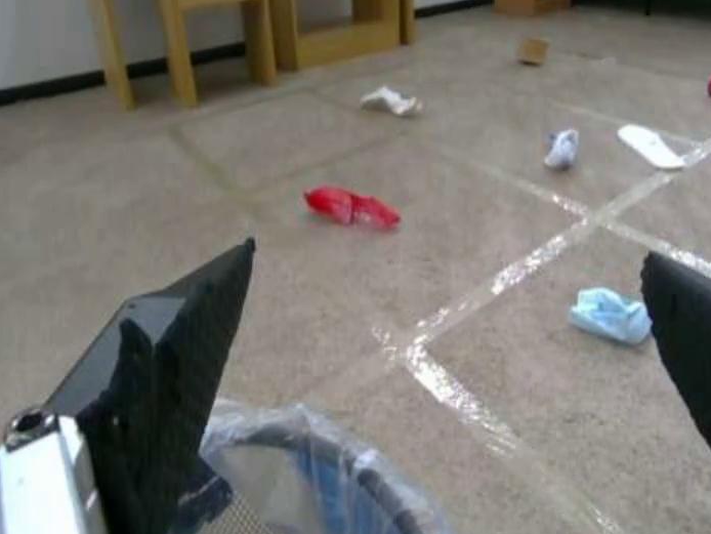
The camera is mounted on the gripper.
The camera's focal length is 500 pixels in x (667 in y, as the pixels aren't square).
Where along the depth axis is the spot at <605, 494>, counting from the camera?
Estimated at 56.1 cm.

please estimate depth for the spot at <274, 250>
It's about 107.5 cm away.

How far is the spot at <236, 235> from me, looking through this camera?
114.3 cm, roughly.

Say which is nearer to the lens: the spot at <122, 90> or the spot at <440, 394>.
That would be the spot at <440, 394>.

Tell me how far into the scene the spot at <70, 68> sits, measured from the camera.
Somewhere near 218.1 cm.

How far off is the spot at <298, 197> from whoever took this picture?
126.1 cm from the camera.

